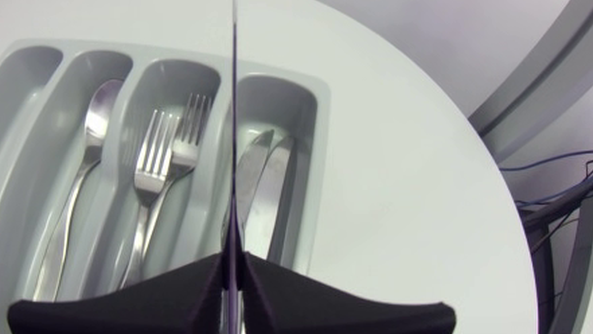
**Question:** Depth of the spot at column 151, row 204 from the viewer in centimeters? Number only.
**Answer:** 19.2

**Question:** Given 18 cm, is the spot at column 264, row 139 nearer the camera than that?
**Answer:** no

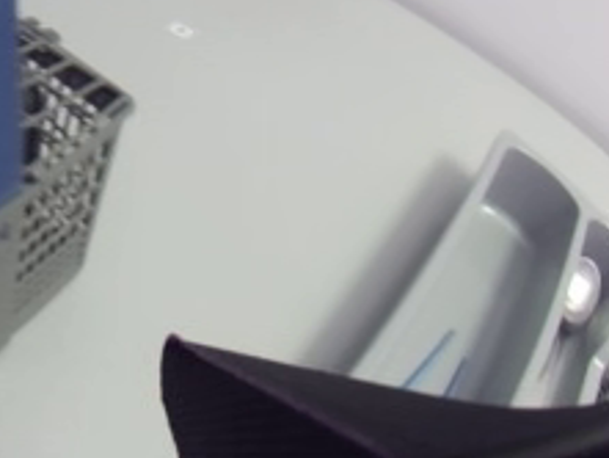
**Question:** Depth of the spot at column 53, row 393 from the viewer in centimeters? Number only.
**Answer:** 26.6

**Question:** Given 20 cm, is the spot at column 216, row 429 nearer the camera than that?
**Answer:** yes

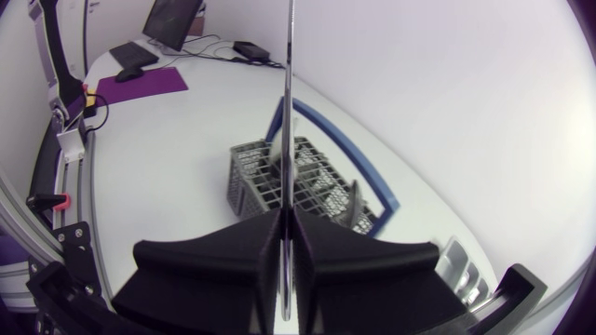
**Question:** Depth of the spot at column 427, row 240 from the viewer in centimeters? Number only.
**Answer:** 43.6

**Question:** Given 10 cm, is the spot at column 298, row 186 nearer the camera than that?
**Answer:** no

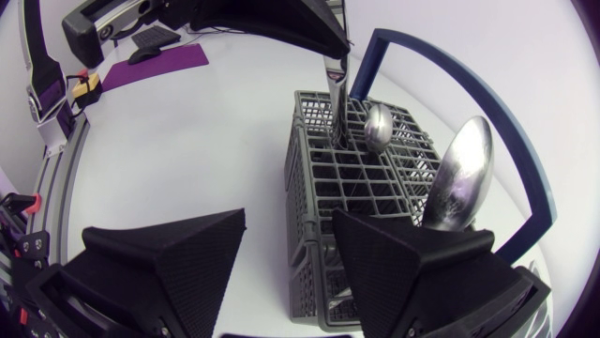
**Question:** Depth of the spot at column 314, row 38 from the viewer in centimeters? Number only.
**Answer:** 9.9

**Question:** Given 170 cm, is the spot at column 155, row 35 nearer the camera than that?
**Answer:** yes

